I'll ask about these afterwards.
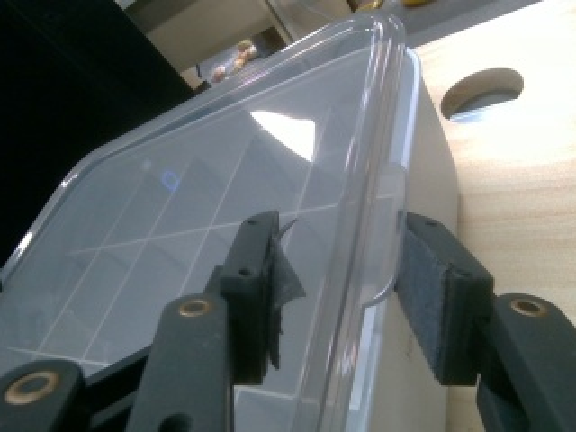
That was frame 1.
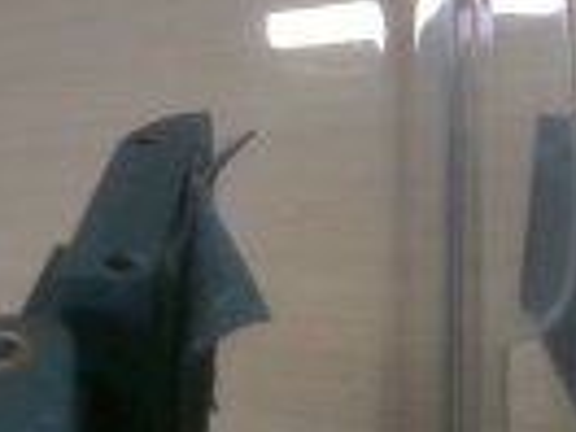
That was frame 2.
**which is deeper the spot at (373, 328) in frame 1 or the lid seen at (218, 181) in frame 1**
lid seen at (218, 181) in frame 1

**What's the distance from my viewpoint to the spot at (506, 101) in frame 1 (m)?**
0.228

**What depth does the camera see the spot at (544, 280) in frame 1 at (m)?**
0.161

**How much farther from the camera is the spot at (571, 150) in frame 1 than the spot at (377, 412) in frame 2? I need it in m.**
0.076

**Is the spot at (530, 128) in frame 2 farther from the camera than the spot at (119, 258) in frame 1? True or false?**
false

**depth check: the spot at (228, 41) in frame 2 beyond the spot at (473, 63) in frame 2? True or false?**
true

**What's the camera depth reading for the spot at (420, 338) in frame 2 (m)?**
0.112

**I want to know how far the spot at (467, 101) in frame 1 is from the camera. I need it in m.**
0.265

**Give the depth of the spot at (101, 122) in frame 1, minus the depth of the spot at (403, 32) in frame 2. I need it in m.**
1.107

